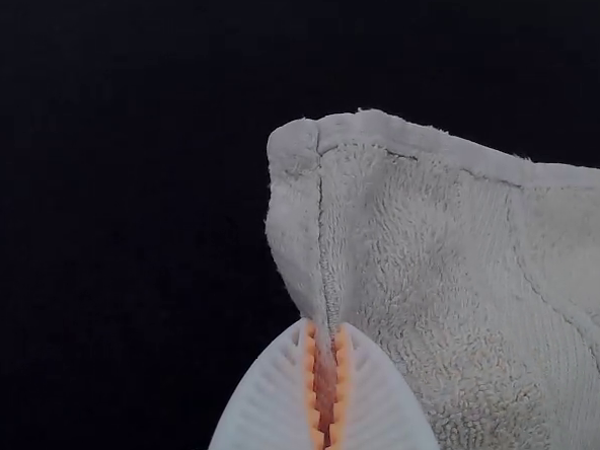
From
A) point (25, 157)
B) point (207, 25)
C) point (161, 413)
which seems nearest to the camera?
point (161, 413)

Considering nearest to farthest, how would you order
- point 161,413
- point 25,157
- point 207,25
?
point 161,413 < point 25,157 < point 207,25

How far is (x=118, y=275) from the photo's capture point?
0.206 m

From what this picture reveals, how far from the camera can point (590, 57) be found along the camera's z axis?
1.081 feet

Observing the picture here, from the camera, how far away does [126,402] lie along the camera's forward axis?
17.8 centimetres

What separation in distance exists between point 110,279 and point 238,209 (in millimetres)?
60

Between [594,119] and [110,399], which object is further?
[594,119]

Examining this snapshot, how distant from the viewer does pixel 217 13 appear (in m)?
0.310

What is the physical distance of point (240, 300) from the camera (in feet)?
0.672

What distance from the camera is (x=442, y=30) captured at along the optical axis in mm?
319

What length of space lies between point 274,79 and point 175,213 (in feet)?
0.308

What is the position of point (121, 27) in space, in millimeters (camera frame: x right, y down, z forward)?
(-109, -118, 298)

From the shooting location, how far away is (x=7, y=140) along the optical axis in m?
0.243

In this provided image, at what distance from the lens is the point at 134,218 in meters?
0.222

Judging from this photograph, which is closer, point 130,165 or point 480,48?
point 130,165

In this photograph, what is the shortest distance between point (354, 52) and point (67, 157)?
163 mm

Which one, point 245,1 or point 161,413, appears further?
point 245,1

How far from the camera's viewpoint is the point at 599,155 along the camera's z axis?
269mm

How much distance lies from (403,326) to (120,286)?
4.20 inches

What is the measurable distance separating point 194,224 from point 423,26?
195mm

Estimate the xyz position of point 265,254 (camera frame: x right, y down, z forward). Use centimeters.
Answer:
(-1.4, 1.2, 21.7)

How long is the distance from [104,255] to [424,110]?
169 mm

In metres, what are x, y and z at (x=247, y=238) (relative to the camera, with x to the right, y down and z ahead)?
(-0.021, 0.005, 0.221)
